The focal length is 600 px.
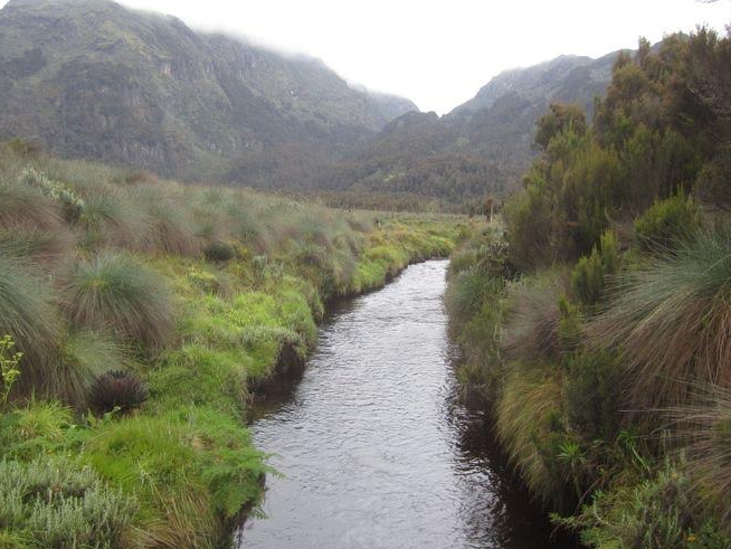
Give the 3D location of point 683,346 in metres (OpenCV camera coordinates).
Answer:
(3.06, 0.69, 5.75)

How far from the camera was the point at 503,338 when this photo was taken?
9.81m

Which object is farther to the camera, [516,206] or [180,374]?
[516,206]

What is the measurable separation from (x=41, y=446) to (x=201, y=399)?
3.16 m

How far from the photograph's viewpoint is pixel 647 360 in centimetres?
595

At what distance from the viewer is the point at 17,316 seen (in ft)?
22.7

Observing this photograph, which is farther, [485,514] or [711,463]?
[485,514]

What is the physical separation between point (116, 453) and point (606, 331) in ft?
17.8

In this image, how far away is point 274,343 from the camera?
12686 millimetres

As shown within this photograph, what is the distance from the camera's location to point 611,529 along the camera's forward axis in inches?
208

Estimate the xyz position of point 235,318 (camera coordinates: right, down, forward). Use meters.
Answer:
(-2.87, 0.96, 13.30)

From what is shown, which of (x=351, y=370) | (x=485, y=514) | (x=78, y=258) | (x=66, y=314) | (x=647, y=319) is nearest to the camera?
(x=647, y=319)

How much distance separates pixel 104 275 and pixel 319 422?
429 cm

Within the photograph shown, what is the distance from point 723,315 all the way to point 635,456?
159 cm

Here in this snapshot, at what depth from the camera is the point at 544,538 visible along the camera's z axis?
270 inches

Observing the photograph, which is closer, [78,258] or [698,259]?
[698,259]

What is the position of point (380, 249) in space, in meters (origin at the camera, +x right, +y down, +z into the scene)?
(0.79, -1.29, 31.47)

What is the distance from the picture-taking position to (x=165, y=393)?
8.85 meters

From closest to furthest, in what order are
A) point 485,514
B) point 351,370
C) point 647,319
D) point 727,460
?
point 727,460, point 647,319, point 485,514, point 351,370

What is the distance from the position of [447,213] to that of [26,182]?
6176cm

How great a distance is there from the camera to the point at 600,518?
5662mm

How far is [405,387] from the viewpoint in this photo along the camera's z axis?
1224 cm

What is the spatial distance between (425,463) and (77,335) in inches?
207
